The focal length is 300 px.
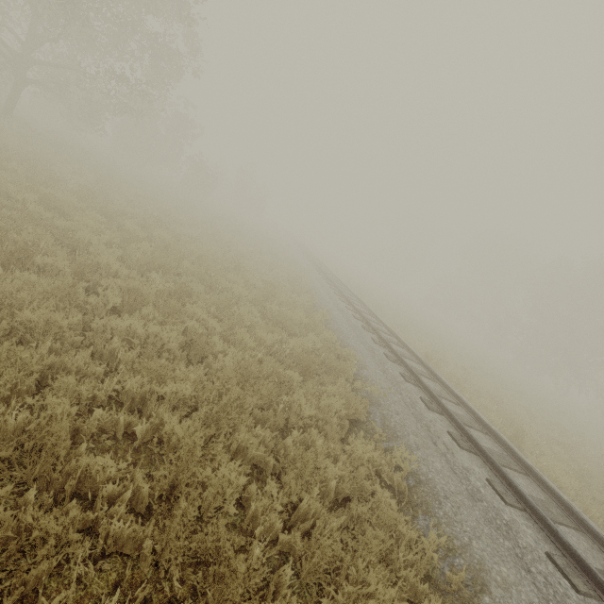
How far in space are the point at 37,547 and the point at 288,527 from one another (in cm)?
232

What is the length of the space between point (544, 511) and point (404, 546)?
3.73 meters

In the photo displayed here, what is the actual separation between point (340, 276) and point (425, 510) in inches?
1074

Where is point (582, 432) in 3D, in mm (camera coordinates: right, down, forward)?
(16110, 7500, 17328)

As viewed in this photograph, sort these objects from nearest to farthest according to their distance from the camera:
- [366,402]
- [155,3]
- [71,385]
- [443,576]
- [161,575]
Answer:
[161,575]
[71,385]
[443,576]
[366,402]
[155,3]

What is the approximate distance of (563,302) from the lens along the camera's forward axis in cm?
3438

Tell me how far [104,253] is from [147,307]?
187cm

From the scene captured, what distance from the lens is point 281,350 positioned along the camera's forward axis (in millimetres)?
7281

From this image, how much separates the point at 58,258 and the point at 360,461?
6.12m

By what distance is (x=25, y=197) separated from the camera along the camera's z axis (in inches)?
299

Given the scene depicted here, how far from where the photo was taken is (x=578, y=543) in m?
5.12

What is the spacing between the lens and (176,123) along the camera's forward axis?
27.3 m

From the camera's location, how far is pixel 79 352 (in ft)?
14.0

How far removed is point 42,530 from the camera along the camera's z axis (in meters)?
2.12

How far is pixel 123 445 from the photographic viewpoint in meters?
3.35

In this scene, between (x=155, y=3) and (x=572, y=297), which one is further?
(x=572, y=297)

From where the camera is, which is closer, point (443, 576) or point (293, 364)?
point (443, 576)

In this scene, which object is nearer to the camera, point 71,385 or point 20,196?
point 71,385

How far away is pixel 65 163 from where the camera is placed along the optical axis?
42.4 ft

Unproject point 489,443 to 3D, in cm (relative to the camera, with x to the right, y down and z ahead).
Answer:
(460, 346, 741)

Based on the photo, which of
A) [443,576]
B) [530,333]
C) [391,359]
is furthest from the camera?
[530,333]

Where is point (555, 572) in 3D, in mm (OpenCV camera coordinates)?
(3415, 3644, 4070)
